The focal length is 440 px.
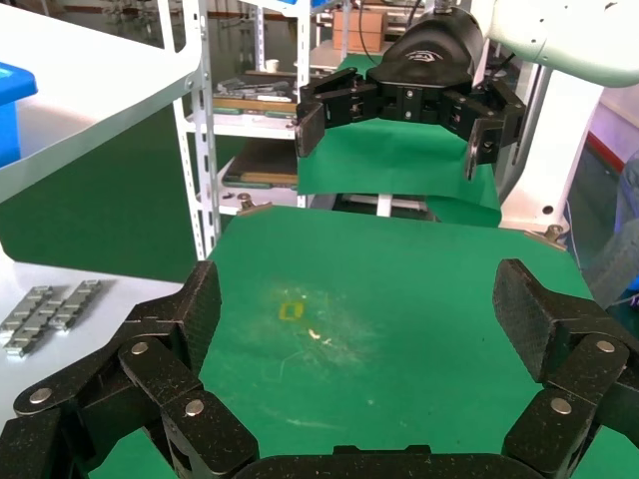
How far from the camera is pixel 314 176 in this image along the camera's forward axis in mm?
1315

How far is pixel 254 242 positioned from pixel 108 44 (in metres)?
0.33

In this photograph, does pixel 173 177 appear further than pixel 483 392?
Yes

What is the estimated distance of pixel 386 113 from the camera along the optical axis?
317mm

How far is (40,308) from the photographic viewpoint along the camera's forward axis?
2.214 ft

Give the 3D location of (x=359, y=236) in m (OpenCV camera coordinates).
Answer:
(0.068, -0.006, 0.734)

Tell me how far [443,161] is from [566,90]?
2.020 ft

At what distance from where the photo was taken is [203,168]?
64.9 centimetres

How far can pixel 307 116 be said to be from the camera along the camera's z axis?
0.913 ft

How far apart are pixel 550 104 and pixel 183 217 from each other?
1599mm

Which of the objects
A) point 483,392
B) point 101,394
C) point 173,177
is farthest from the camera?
point 173,177

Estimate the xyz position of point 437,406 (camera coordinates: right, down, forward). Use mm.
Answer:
(127, 180, 461)

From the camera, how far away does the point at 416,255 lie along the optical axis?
693mm

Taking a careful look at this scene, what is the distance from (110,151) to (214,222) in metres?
2.31

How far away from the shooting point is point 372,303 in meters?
0.59

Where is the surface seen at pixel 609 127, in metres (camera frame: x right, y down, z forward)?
(2.030, -0.786, 2.994)

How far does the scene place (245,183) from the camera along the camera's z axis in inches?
64.93

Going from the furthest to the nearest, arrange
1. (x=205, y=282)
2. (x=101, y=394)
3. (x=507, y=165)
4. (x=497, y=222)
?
(x=507, y=165) > (x=497, y=222) > (x=205, y=282) > (x=101, y=394)

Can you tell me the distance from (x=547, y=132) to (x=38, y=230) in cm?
212.7

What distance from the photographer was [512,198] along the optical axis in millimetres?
1715

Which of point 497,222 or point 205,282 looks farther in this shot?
point 497,222

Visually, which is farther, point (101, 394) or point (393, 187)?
point (393, 187)

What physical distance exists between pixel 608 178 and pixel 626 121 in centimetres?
38.8
